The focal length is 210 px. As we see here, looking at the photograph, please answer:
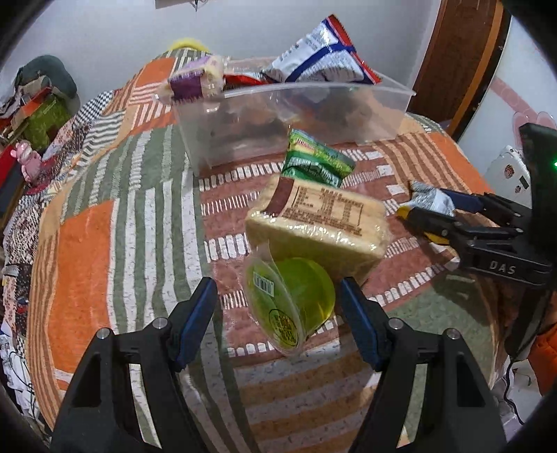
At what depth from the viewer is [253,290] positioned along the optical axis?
0.363 feet

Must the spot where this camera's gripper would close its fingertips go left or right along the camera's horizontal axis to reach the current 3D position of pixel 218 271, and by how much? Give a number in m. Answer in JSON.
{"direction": "left", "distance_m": 0.042}

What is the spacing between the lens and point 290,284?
0.319 feet

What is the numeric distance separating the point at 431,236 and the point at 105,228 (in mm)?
302

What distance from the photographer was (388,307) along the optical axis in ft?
0.40

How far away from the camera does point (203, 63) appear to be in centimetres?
13.1

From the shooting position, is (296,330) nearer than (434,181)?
Yes

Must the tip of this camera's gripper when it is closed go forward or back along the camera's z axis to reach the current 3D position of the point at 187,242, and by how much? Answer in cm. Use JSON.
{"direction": "forward", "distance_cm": 2.1}

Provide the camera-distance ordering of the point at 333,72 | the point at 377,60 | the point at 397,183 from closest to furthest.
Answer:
the point at 333,72
the point at 397,183
the point at 377,60

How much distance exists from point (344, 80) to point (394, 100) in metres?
0.07

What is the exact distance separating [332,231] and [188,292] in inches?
4.10

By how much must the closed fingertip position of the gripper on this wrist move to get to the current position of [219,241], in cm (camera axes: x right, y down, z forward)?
(-4.4, -2.3, 2.2)

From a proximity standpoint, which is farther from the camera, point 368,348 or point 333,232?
point 333,232

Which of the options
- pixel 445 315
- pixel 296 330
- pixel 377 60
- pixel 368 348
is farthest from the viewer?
pixel 377 60

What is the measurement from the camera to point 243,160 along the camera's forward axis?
19.8cm

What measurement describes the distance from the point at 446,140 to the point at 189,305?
0.39m

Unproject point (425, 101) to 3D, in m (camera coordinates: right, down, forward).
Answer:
(1.437, -1.217, 1.474)

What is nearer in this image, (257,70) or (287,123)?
(287,123)

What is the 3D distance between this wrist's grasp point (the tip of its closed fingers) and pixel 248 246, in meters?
0.04

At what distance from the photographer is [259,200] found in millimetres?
111

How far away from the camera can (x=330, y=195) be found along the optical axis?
0.361ft

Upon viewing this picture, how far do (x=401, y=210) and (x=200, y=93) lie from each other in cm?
18.1

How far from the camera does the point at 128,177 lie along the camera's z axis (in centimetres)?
19.6

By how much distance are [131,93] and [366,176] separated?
0.64 meters

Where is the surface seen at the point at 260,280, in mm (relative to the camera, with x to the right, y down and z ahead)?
(-9, 27, 104)

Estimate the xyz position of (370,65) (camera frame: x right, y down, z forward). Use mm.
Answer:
(806, -1414, 1366)

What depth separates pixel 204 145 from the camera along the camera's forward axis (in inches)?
6.68
